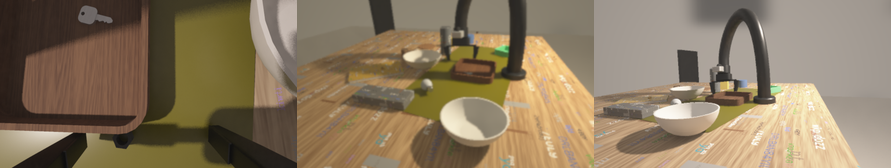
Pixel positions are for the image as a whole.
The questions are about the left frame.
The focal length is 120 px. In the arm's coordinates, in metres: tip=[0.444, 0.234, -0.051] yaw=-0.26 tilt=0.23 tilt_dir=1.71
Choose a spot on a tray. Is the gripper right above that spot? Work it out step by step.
Tray: at (73, 66)
Going straight down, the gripper lands at: (148, 132)
Offset right in the image ~ -0.074 m
Offset up in the image ~ 0.067 m
Image right, in the arm's axes = (cos(yaw), sin(yaw)) = (cos(-0.26), sin(-0.26)) = (0.966, -0.257)
Image up, in the arm's axes = (-sin(yaw), cos(yaw)) = (0.257, 0.966)
Move = offset right * image right + offset up * image up = -0.074 * (0.966, -0.257) + 0.067 * (0.257, 0.966) = (-0.054, 0.084) m
Goal = tip + move = (0.444, 0.234) + (-0.054, 0.084) = (0.390, 0.318) m
Distance to move = sqrt((-0.054)**2 + 0.084**2) = 0.100 m
Lined up (within 0.02 m)? 0.100 >= 0.02, so no
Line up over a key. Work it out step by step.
Key: at (92, 16)
Going straight down, the gripper lands at: (148, 132)
Offset right in the image ~ -0.053 m
Offset up in the image ~ 0.117 m
Image right, in the arm's axes = (cos(yaw), sin(yaw)) = (cos(-0.26), sin(-0.26)) = (0.966, -0.257)
Image up, in the arm's axes = (-sin(yaw), cos(yaw)) = (0.257, 0.966)
Move = offset right * image right + offset up * image up = -0.053 * (0.966, -0.257) + 0.117 * (0.257, 0.966) = (-0.021, 0.127) m
Goal = tip + move = (0.444, 0.234) + (-0.021, 0.127) = (0.423, 0.361) m
Distance to move = sqrt((-0.021)**2 + 0.127**2) = 0.129 m
Lined up already (within 0.02 m)? 0.129 >= 0.02, so no
